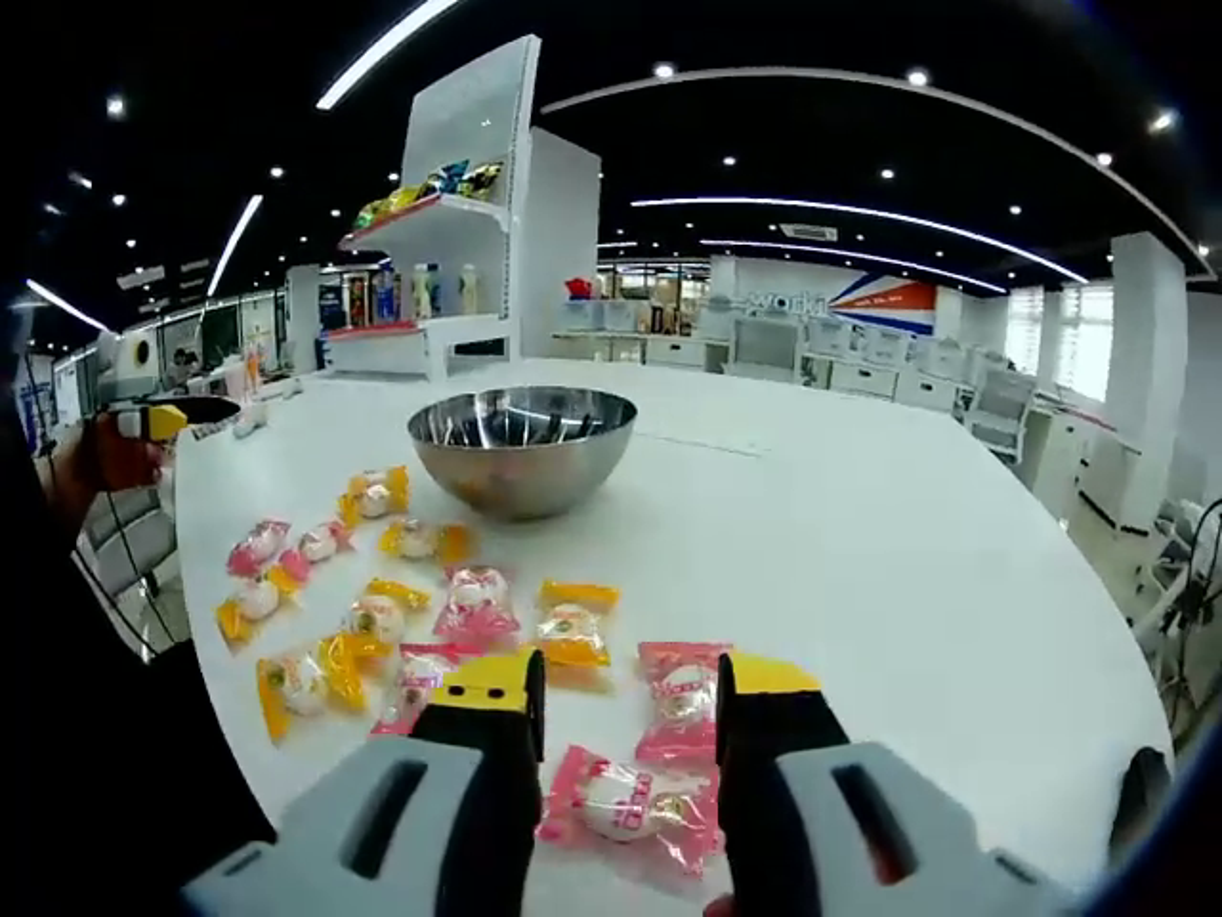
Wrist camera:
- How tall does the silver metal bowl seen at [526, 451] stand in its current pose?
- It's 0.09 meters tall.
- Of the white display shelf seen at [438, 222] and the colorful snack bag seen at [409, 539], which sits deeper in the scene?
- My answer is the white display shelf.
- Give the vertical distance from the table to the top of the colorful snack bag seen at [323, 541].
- Its top is 0.02 meters up.
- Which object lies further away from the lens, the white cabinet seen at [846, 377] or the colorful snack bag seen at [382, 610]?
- The white cabinet is the more distant one.
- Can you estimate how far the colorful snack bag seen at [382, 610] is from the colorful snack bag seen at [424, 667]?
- 0.06 meters or so.
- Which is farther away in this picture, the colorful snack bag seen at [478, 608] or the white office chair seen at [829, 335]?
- The farther one is the white office chair.
